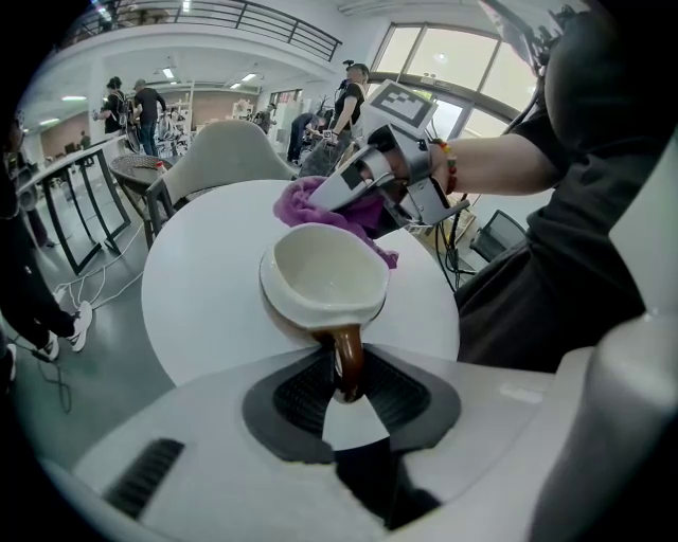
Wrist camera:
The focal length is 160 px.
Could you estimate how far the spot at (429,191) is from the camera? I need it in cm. 13.4 cm.
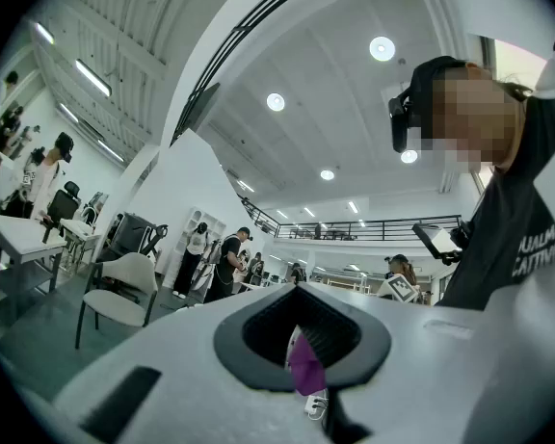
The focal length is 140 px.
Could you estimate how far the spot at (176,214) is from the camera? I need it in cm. 270.7 cm.
